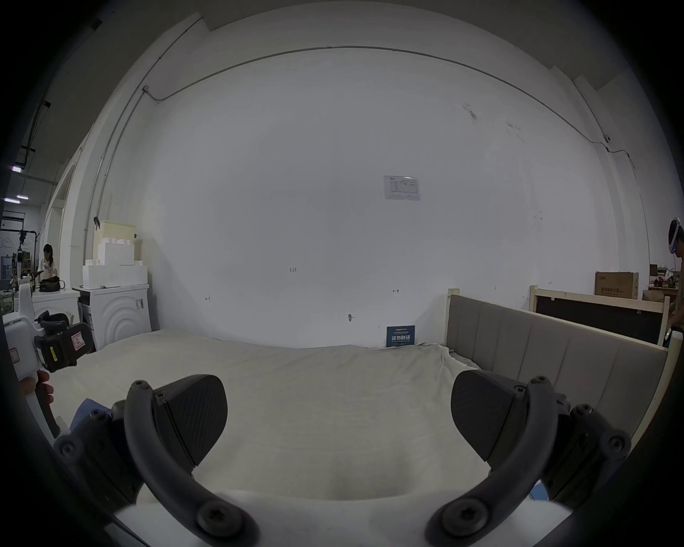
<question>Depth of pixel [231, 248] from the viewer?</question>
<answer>119.4 cm</answer>
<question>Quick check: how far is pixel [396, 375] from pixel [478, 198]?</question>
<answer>123.5 cm</answer>
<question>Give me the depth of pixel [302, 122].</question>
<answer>116.1 cm</answer>
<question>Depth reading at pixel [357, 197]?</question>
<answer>116.3 cm</answer>
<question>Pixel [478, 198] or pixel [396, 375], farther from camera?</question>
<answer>Pixel [478, 198]</answer>
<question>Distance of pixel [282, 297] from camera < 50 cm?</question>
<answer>No</answer>
